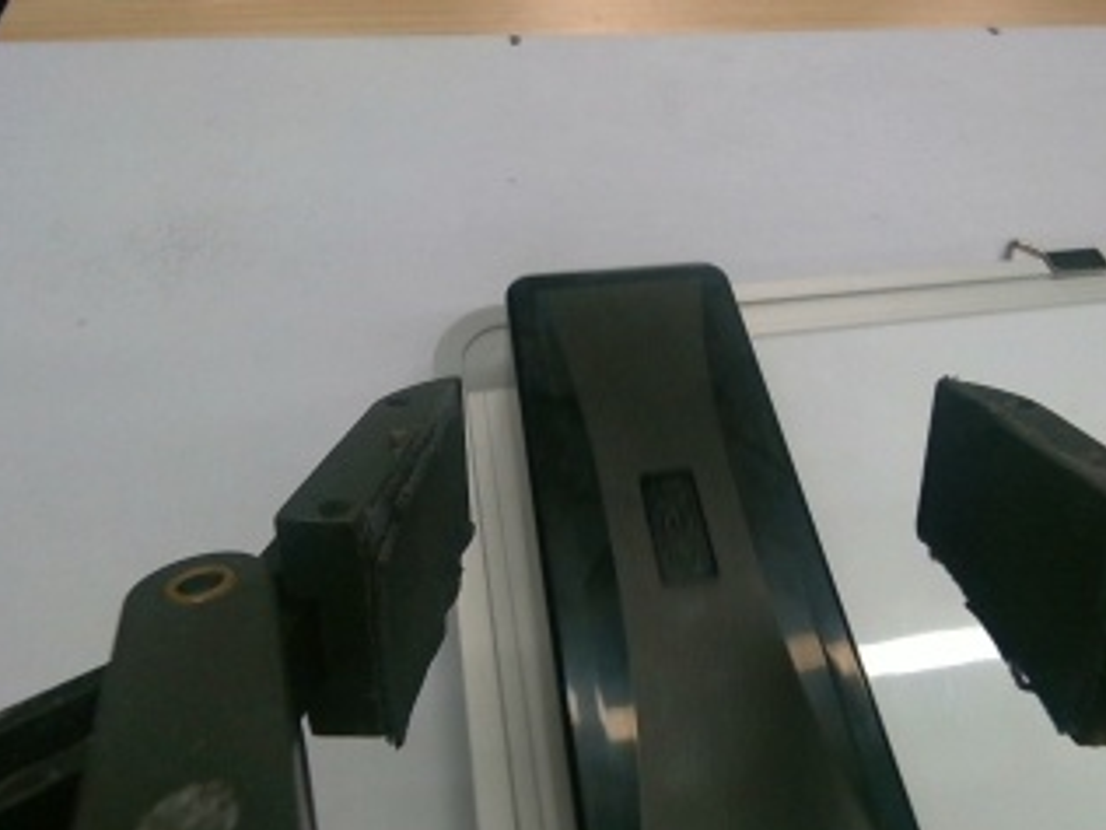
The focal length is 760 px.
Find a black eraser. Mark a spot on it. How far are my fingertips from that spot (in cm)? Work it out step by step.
Where the fingertips would meet: at (687, 434), depth ≈ 11.2 cm
Black eraser: at (673, 541), depth ≈ 13.2 cm
Forward = object depth − fingertip depth = 13.2 − 11.2 = 2.0 cm
Right of the fingertips ≈ -0.1 cm
Down from the fingertips ≈ 1.9 cm
Total distance = √(forward² + right² + down²) = √(2.0² + (-0.1)² + 1.9²) = 2.8 cm
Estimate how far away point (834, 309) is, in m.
0.20
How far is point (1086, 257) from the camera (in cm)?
21.7
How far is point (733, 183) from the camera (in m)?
0.25
